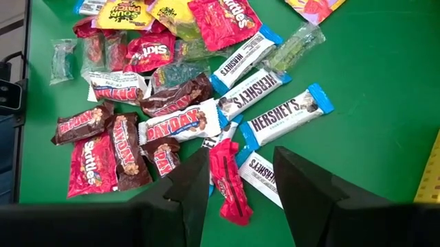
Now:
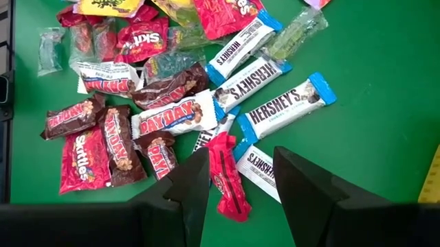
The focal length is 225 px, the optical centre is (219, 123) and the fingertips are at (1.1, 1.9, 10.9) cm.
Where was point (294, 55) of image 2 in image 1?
[294, 67]
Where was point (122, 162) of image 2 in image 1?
[129, 167]
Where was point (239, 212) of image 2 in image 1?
[241, 215]
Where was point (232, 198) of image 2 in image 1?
[235, 202]
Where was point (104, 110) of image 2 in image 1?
[113, 117]
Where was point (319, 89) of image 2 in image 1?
[317, 99]
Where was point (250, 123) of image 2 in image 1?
[252, 131]
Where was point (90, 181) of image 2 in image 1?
[97, 185]
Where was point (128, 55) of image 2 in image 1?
[136, 66]
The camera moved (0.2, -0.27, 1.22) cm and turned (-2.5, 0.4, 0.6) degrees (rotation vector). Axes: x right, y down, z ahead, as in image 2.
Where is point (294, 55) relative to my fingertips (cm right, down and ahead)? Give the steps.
Same point in image 1: (294, 67)
Lens distortion: small
With the camera's turn undone = (294, 67) rotated by (2.5, -0.4, -0.6) degrees = (292, 56)
Disparity in x = 292 - 294 = -2 px, too small to triangulate
Estimated depth ≈ 23.4 cm
Right of the camera = (x - centre x) · depth / focal length = (294 - 219) · 23.4 / 225 = 7.8 cm
Down from the camera = (y - centre y) · depth / focal length = (55 - 123) · 23.4 / 225 = -7.1 cm
Offset = (right, down, depth) - fingertips = (7.8, -7.1, 23.4) - (1.1, 1.9, 10.9) = (6.7, -9.0, 12.5) cm
Is that point where the fingertips would close? no
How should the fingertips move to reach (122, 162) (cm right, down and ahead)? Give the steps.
Same point in image 1: (129, 167)
Lens distortion: small
With the camera's turn undone = (129, 167) rotated by (2.5, -0.4, -0.6) degrees = (128, 158)
Disparity in x = 128 - 122 = 6 px, too small to triangulate
Estimated depth ≈ 24.1 cm
Right of the camera ≈ -10.5 cm
Down from the camera ≈ 4.3 cm
Offset = (right, down, depth) - fingertips = (-10.5, 4.3, 24.1) - (1.1, 1.9, 10.9) = (-11.6, 2.4, 13.2) cm
Is that point where the fingertips would close? no
